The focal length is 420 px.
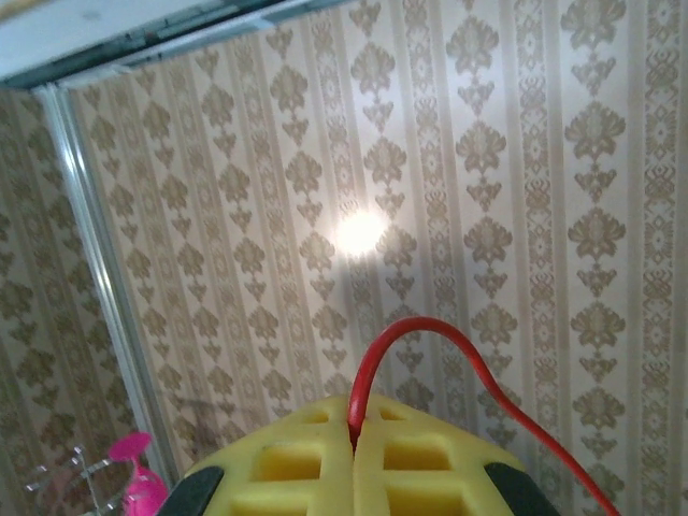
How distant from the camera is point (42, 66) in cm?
76.5

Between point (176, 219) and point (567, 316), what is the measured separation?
2.321ft

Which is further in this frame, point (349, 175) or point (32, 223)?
point (32, 223)

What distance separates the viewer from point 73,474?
83.2cm

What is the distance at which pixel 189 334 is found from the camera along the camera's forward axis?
893 millimetres

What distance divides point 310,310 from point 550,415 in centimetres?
43.2

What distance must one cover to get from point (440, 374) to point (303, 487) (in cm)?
68.6

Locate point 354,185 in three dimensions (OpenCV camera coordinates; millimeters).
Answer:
(11, -116, 673)

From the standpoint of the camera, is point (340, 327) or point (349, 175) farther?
point (340, 327)

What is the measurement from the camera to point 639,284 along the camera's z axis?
0.562 metres

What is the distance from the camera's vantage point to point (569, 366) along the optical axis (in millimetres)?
625

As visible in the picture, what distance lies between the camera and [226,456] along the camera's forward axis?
6.8cm

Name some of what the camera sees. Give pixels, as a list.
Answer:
- red cable (427, 324)

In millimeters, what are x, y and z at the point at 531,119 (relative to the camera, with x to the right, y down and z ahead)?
(247, -184, 557)

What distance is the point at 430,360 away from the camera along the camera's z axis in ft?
2.318

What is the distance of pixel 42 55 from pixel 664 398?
3.754ft

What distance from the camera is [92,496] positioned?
86.1 cm
